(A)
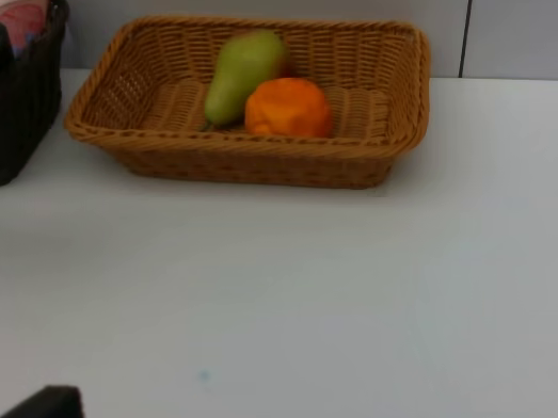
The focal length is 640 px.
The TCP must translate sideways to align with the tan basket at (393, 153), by 0.052 metres to the right.
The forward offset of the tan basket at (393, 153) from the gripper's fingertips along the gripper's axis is 0.387 metres.
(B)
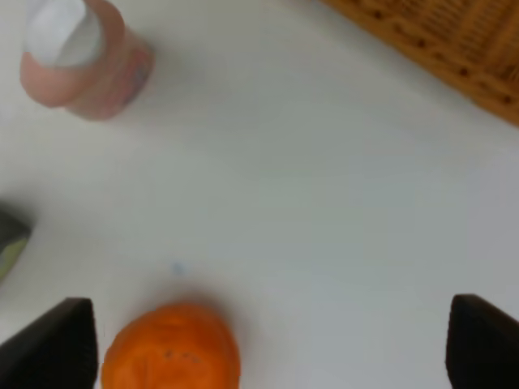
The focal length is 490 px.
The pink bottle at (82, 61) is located 0.131 metres from the end effector's fingertips.
